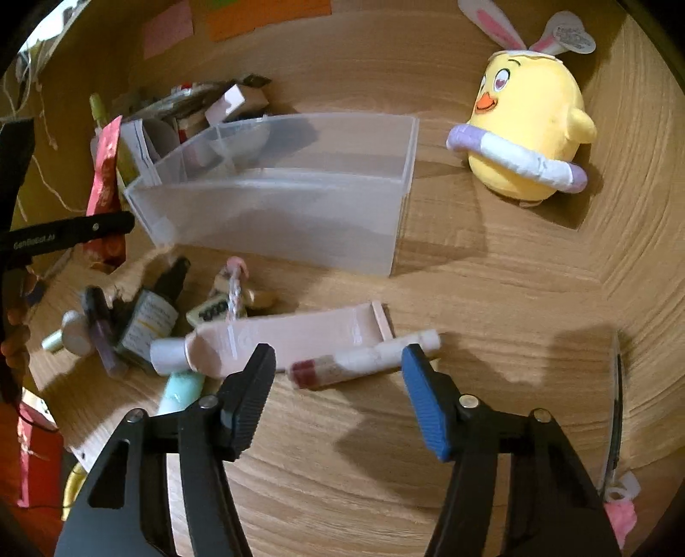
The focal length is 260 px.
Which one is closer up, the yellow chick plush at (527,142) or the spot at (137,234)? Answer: the yellow chick plush at (527,142)
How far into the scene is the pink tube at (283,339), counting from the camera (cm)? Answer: approx. 14.6cm
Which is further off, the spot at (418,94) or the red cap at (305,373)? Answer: the spot at (418,94)
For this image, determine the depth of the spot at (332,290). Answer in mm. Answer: approx. 184mm
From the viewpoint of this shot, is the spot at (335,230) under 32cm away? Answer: yes
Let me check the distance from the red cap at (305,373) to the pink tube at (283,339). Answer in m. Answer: approx. 0.026m
